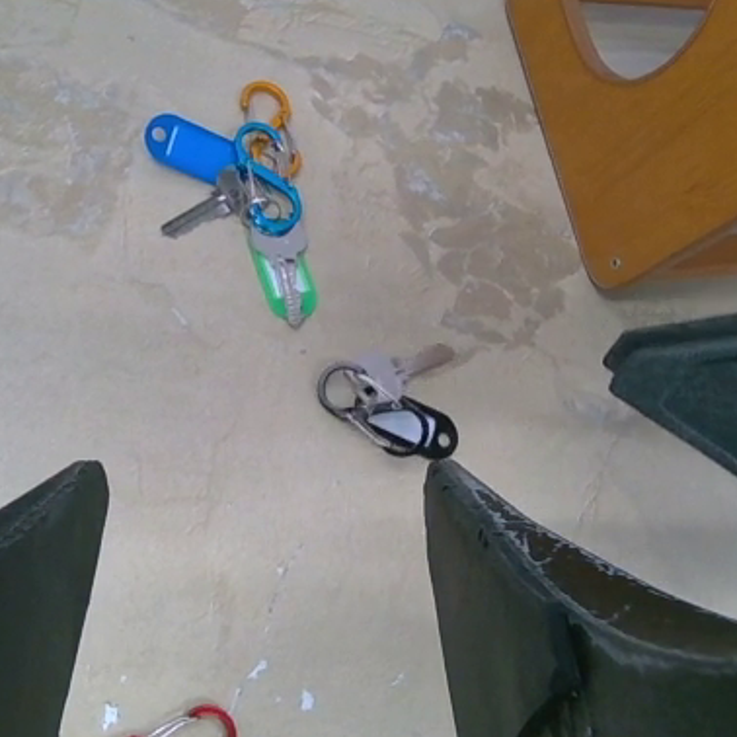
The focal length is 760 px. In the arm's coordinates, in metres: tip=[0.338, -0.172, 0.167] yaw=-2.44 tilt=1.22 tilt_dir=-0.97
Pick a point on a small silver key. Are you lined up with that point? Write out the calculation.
Small silver key: at (225, 203)
Where the gripper would land if lowered straight down: (172, 559)
Gap right in the picture ≈ 0.013 m
Gap up in the picture ≈ 0.150 m
Picture right, in the arm's axes = (cos(yaw), sin(yaw)) = (cos(-2.44), sin(-2.44)) = (-0.764, -0.645)
Picture up, in the arm's axes = (-sin(yaw), cos(yaw)) = (0.645, -0.764)
Move = gap right × picture right + gap up × picture up = 0.013 × (-0.764, -0.645) + 0.150 × (0.645, -0.764) = (0.087, -0.123) m
Target = tip + move = (0.338, -0.172) + (0.087, -0.123) = (0.425, -0.295) m
Distance to move = √(0.087² + (-0.123)²) = 0.151 m
Lined up (within 0.02 m)? 0.151 ≥ 0.02, so no
